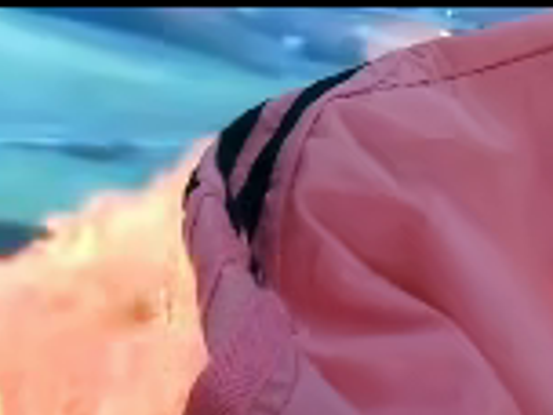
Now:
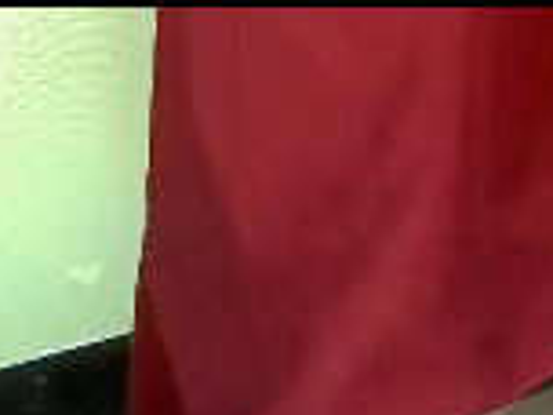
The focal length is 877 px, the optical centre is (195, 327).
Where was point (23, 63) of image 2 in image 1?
out of view
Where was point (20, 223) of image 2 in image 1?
out of view
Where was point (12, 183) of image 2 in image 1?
out of view
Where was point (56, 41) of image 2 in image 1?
out of view
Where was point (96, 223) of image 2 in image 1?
out of view
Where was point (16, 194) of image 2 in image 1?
out of view
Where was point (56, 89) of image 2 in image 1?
out of view
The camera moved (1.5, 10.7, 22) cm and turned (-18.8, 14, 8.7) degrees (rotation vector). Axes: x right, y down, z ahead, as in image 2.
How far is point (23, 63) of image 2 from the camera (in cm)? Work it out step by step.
In image 1: out of view, so can't triangulate
Depth: about 17.2 cm
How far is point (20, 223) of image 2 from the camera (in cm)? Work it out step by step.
In image 1: out of view, so can't triangulate
Depth: about 18.2 cm
